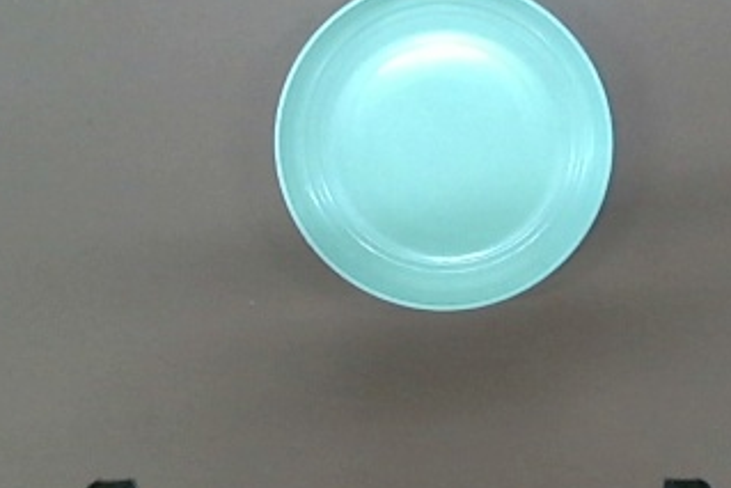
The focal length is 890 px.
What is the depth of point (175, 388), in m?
0.564
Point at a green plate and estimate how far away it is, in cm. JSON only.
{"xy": [443, 140], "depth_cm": 53.5}
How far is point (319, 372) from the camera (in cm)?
56.3
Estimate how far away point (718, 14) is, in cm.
53.4
